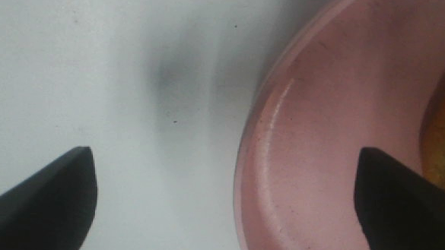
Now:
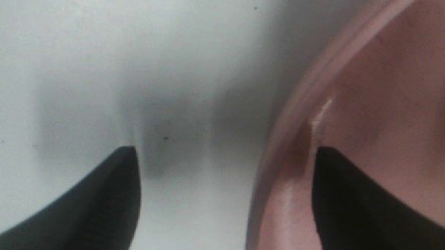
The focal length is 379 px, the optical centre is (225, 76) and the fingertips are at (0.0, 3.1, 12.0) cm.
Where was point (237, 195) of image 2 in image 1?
[226, 158]
